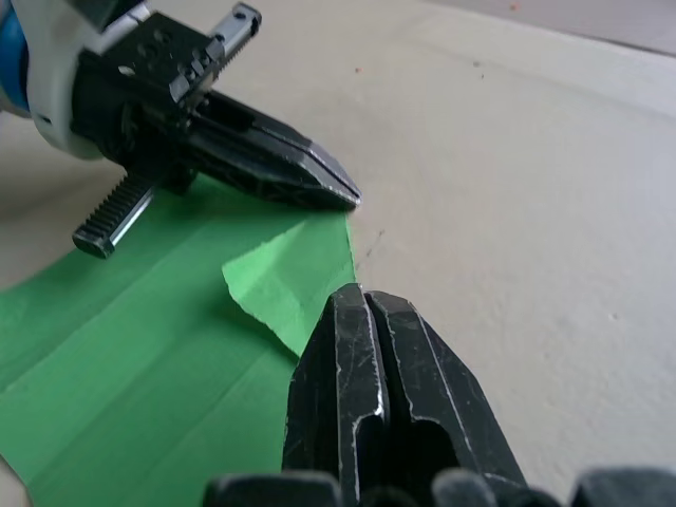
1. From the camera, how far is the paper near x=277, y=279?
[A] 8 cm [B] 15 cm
B
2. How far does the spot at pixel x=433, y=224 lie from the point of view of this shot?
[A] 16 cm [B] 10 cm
A
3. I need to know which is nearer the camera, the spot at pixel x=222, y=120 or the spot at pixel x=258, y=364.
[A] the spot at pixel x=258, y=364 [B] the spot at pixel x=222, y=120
A
